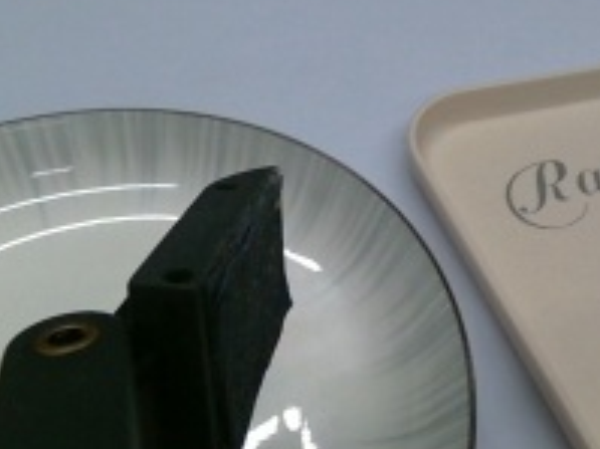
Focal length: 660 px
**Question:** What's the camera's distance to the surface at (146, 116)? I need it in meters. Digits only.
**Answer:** 0.213

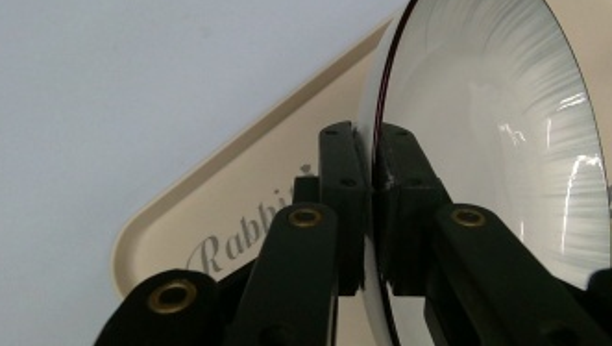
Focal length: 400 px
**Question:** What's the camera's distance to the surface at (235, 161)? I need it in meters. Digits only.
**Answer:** 0.255

